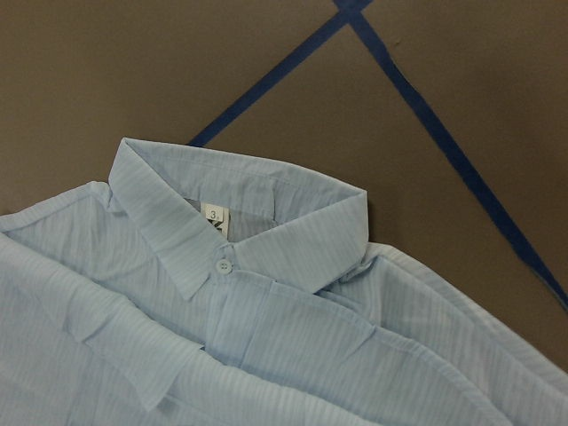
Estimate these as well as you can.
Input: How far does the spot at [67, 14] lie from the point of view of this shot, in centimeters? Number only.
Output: 34.4
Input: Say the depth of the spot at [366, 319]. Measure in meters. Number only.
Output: 0.278
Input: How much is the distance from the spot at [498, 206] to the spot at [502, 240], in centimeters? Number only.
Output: 2.1
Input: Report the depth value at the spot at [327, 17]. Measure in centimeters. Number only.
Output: 27.9
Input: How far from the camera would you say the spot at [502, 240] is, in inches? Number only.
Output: 10.1
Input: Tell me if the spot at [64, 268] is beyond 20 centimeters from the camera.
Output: yes
